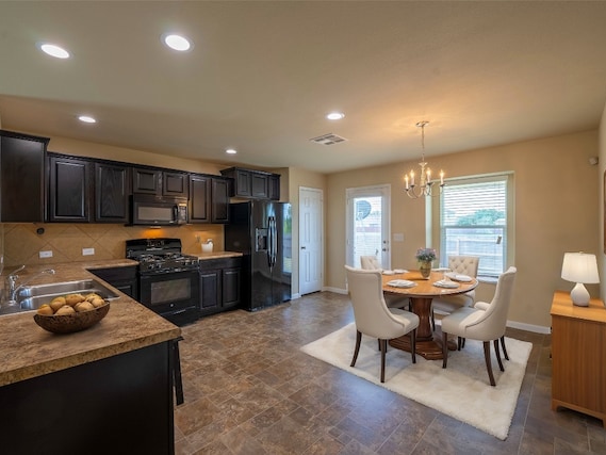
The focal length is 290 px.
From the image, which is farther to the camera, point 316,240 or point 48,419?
point 316,240

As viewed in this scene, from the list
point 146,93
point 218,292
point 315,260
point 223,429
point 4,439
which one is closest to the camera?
point 4,439

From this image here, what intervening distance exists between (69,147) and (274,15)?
3.51m

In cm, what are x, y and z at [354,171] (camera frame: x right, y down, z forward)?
(99, -111, 581)

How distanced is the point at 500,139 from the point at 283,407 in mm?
3981

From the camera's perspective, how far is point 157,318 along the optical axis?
1495 mm

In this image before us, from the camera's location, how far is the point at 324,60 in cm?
197

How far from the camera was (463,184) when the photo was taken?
4.59 metres

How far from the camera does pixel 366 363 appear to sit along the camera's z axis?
298cm

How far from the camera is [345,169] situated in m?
5.82

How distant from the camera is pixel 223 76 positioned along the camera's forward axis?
215cm

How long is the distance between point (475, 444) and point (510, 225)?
3.20m

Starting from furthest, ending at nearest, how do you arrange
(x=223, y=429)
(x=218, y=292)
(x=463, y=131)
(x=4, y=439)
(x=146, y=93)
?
(x=218, y=292) > (x=463, y=131) > (x=146, y=93) > (x=223, y=429) > (x=4, y=439)

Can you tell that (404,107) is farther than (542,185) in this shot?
No

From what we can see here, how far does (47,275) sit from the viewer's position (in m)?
2.80

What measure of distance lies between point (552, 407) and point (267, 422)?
2.13m

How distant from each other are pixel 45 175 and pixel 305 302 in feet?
13.6

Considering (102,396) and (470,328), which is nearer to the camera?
(102,396)

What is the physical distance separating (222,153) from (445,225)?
3.69 m

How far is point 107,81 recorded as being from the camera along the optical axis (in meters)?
2.17

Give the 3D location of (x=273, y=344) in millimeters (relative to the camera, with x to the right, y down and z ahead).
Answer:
(-357, 1374, 3415)

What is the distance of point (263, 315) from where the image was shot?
14.7 feet

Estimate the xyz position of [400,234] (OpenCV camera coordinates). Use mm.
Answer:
(1680, 131, 5156)
